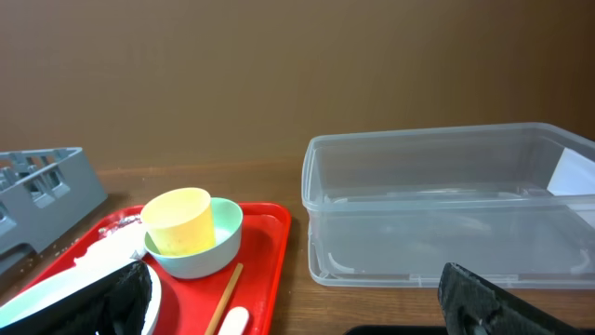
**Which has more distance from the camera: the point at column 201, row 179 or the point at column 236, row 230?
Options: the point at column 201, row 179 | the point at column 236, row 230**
the point at column 201, row 179

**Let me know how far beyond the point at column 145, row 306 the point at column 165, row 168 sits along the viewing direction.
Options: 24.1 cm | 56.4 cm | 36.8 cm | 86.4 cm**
56.4 cm

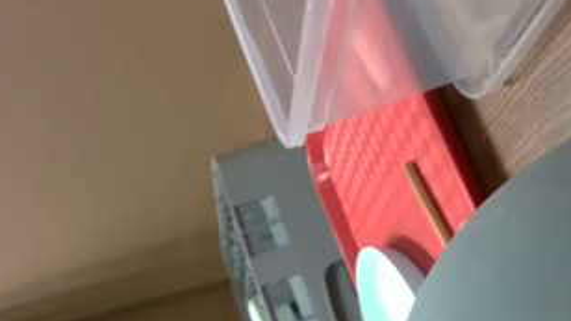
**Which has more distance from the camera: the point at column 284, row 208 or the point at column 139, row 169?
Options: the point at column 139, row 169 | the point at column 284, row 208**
the point at column 139, row 169

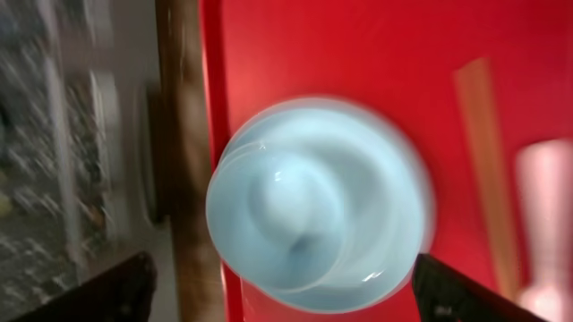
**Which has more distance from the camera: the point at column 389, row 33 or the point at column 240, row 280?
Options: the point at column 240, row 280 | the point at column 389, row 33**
the point at column 240, row 280

